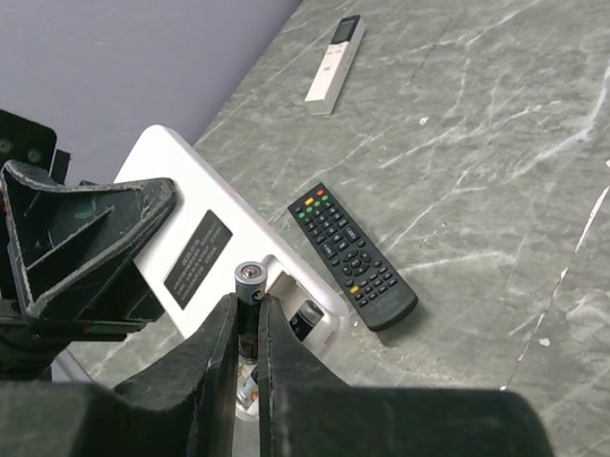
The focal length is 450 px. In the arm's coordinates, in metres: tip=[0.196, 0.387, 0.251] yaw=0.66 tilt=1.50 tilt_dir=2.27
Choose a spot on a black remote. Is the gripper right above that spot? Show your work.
Black remote: pixel (372, 284)
Where the gripper would land: (432, 443)
Gap right in the picture ≈ -0.018 m
Gap up in the picture ≈ 0.124 m
Picture right, in the arm's axes = (cos(yaw), sin(yaw)) = (cos(0.66), sin(0.66)) = (0.790, 0.613)
Picture up, in the arm's axes = (-sin(yaw), cos(yaw)) = (-0.613, 0.790)
Move = gap right × picture right + gap up × picture up = -0.018 × (0.790, 0.613) + 0.124 × (-0.613, 0.790) = (-0.090, 0.087) m
New position = tip + move = (0.196, 0.387) + (-0.090, 0.087) = (0.106, 0.474) m
Distance to move = √((-0.090)² + 0.087²) = 0.125 m
Lined up (within 0.02 m)? 0.125 ≥ 0.02, so no
